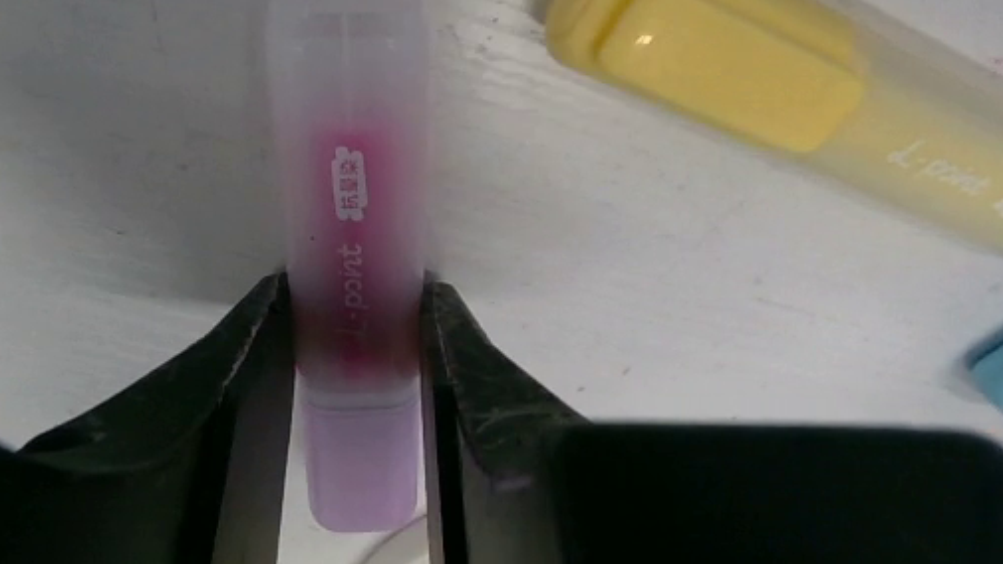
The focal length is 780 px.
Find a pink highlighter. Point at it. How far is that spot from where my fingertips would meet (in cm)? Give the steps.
Where the fingertips would meet: at (360, 298), depth ≈ 14.9 cm
Pink highlighter: at (348, 64), depth ≈ 11.3 cm
Forward = object depth − fingertip depth = 11.3 − 14.9 = -3.6 cm
Right of the fingertips ≈ 0.0 cm
Down from the fingertips ≈ -3.8 cm
Total distance = √(forward² + right² + down²) = √((-3.6)² + 0.0² + (-3.8)²) = 5.2 cm
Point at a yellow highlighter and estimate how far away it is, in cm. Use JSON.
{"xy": [666, 18], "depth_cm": 10.4}
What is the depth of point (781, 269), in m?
0.155
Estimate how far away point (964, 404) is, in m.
0.184
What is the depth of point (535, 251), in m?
0.148
